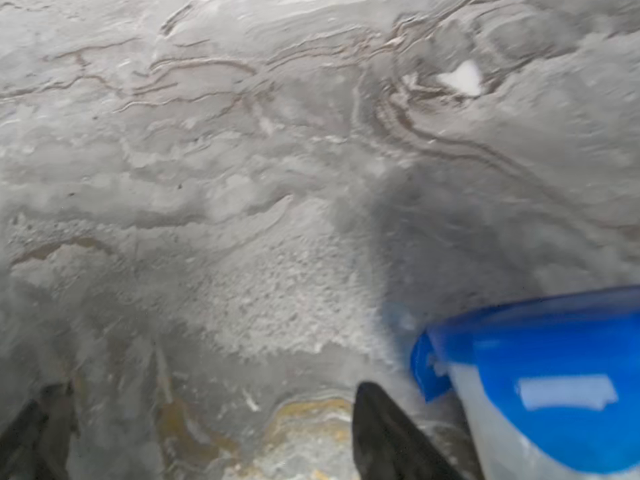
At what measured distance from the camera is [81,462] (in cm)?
15.2

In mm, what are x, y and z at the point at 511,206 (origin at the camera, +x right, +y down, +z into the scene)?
(79, -16, 221)

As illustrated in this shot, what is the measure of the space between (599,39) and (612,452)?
0.707ft

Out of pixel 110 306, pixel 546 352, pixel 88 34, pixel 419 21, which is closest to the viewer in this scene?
pixel 546 352

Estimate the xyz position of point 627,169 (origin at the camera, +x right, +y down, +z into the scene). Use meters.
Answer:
(0.133, -0.033, 0.240)

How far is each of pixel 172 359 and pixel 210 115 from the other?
0.10 m

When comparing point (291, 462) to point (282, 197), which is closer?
point (291, 462)

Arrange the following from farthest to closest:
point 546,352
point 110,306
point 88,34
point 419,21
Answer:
point 419,21, point 88,34, point 110,306, point 546,352

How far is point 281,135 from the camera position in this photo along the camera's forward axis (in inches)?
7.98

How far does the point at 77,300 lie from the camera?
0.16 meters

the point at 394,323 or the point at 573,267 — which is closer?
the point at 394,323

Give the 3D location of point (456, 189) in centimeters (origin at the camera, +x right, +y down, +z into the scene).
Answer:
(5.6, -2.2, 21.6)

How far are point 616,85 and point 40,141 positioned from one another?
27.8cm

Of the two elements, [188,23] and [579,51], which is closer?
[188,23]

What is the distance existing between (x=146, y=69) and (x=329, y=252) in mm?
115

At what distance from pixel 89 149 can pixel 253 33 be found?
0.10 m

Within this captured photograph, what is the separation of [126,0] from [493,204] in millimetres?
196

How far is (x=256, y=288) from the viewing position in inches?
7.17

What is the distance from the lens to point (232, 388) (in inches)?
6.72

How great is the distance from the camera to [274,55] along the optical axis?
0.21m

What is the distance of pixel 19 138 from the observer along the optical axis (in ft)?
0.56

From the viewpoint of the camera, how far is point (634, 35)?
0.27 metres

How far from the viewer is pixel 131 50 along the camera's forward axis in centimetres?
19.5
